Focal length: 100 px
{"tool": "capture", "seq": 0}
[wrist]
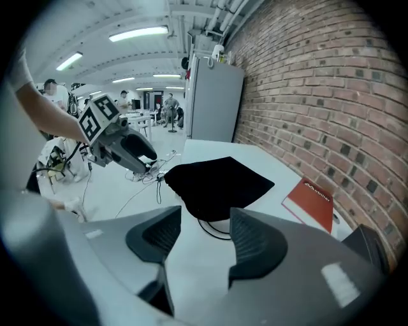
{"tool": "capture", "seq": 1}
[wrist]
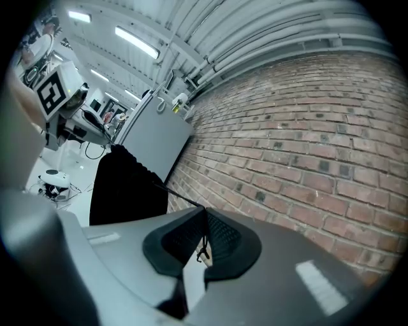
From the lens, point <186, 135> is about 36.3in away.
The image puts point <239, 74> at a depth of 40.0in.
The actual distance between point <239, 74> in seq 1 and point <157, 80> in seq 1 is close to 98.4in.
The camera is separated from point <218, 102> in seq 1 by 39.0in.
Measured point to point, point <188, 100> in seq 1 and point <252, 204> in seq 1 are 95.3in apart.
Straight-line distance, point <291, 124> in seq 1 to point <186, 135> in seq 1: 32.6in.
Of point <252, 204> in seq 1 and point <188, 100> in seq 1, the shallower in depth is point <252, 204> in seq 1.
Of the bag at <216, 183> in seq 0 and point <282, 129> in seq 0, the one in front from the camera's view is the bag at <216, 183> in seq 0.
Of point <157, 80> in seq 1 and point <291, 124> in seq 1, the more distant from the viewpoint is point <157, 80> in seq 1.
